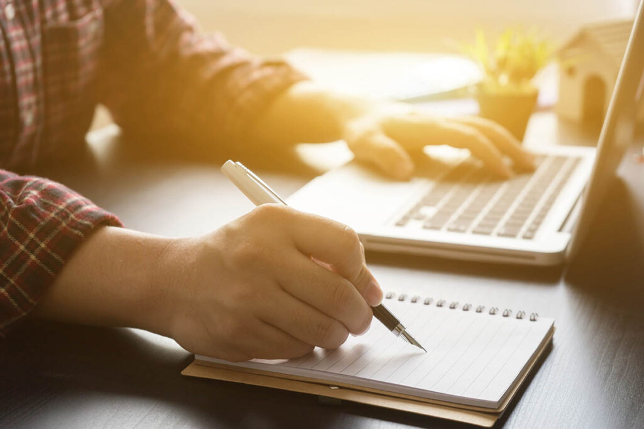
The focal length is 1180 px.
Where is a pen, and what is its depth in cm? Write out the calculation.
Location: (272, 196)
Opposite edges: (227, 161), (426, 350)
Size in the image = sqrt((426 - 227)^2 + (350 - 161)^2) = 274 px
True size: about 13.1 cm
Distance = focal length * true size / size in the image = 1180 * 13.1 / 274 = 56.4 cm
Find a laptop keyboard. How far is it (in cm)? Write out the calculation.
Location: (492, 200)
Opposite edges: (395, 221), (565, 183)
Size in the image = sqrt((565 - 395)^2 + (221 - 183)^2) = 174 px
True size: about 10.6 cm
Distance = focal length * true size / size in the image = 1180 * 10.6 / 174 = 71.9 cm
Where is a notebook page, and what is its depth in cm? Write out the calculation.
Location: (436, 372)
Opposite edges: (196, 356), (539, 346)
Size in the image = sqrt((539 - 196)^2 + (356 - 346)^2) = 343 px
True size: about 15.2 cm
Distance = focal length * true size / size in the image = 1180 * 15.2 / 343 = 52.3 cm
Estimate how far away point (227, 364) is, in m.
0.528
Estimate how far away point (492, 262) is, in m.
0.639
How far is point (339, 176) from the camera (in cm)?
78.0
